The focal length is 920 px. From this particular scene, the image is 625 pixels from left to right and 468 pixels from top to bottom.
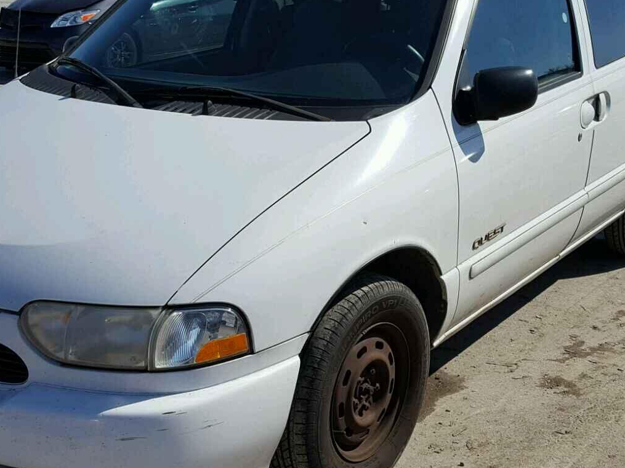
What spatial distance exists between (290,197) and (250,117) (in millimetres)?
538

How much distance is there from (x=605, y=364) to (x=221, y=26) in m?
2.21

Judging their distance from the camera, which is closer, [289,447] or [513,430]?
[289,447]

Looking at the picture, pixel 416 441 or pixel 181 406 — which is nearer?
pixel 181 406

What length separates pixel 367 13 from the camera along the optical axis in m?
3.41

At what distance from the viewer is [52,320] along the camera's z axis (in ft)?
7.68

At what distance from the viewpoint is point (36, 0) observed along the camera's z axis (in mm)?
11568

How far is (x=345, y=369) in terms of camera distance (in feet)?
9.08

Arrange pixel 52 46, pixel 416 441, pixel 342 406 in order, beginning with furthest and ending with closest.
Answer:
pixel 52 46 > pixel 416 441 > pixel 342 406

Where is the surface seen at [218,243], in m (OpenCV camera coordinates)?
(-0.25, 0.03, 2.46)

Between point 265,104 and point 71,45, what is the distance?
139 cm

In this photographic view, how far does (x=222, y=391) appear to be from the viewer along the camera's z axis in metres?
2.37

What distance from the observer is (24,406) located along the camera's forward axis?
231 centimetres

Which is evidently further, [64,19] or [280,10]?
[64,19]

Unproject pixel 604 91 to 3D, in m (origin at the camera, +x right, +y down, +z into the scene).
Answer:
(1.30, -0.64, 4.17)

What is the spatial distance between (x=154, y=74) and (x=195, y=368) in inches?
59.7

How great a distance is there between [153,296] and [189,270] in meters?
0.12

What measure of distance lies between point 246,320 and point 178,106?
1076 mm

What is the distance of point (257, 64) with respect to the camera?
3401 mm

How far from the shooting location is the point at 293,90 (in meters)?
3.24

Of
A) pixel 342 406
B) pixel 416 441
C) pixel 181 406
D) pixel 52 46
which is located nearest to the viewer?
pixel 181 406

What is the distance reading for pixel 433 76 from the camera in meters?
3.20

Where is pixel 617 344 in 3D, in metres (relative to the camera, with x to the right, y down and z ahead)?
(1.41, 0.51, 4.32)
